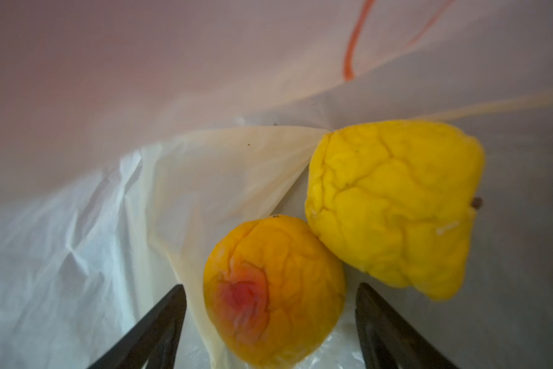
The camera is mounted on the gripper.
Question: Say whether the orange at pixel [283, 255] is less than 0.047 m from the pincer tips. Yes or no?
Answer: yes

